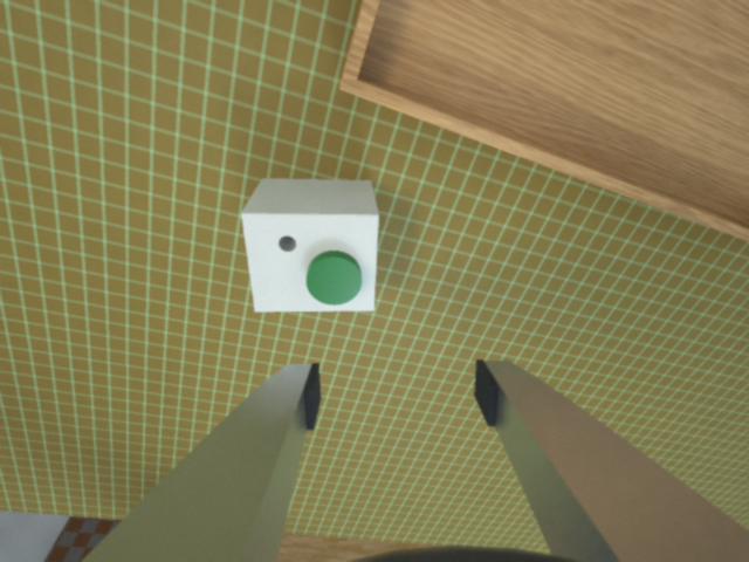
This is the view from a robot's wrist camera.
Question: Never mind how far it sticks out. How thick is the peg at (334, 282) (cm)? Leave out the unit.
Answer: 2.9

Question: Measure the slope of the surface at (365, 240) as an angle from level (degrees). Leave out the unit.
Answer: 0

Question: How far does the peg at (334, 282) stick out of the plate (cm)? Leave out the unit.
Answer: 0.8

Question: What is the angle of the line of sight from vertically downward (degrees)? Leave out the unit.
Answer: 31

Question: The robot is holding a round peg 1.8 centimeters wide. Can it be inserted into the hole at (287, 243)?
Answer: No.

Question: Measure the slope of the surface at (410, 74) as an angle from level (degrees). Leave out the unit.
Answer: 0

